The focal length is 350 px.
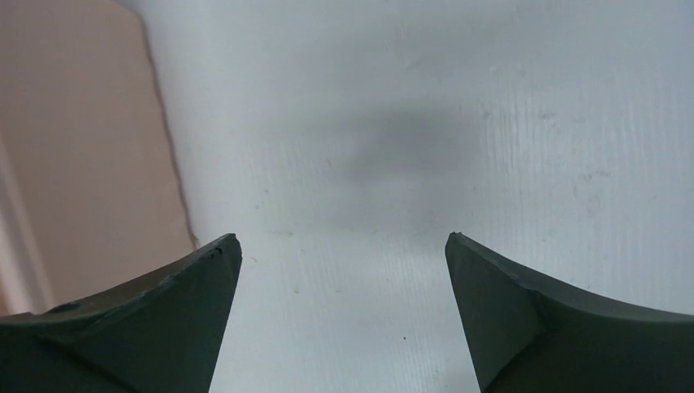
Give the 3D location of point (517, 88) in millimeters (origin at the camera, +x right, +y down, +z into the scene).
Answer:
(109, -71, 224)

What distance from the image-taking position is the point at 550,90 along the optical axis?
0.721ft

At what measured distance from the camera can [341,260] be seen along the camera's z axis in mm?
280

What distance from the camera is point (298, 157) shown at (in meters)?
0.271

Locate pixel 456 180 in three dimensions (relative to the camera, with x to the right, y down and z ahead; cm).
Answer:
(7.5, -1.3, 24.5)

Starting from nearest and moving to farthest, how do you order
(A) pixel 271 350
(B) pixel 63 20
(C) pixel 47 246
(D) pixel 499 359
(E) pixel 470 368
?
(D) pixel 499 359
(C) pixel 47 246
(B) pixel 63 20
(E) pixel 470 368
(A) pixel 271 350

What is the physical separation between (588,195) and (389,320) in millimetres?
166

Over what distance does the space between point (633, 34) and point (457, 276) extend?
19.0 cm

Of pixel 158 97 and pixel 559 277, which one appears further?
pixel 158 97

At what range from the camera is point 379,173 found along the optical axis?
258 mm

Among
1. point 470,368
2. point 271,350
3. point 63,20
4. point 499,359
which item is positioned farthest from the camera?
point 271,350

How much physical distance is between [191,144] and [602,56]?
29.6 centimetres

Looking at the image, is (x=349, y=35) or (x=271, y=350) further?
(x=271, y=350)

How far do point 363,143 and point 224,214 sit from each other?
0.134 metres

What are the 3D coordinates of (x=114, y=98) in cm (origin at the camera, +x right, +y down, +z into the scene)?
(-15.5, -6.7, 23.2)

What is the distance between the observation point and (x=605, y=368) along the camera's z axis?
0.058 m

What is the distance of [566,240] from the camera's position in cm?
23.5

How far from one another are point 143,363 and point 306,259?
20.9 cm

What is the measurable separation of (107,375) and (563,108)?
25.4cm

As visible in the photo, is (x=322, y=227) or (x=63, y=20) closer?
(x=63, y=20)

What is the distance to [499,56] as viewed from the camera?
22.3cm

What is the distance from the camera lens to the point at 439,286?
0.867 ft

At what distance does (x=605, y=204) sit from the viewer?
22.5 centimetres
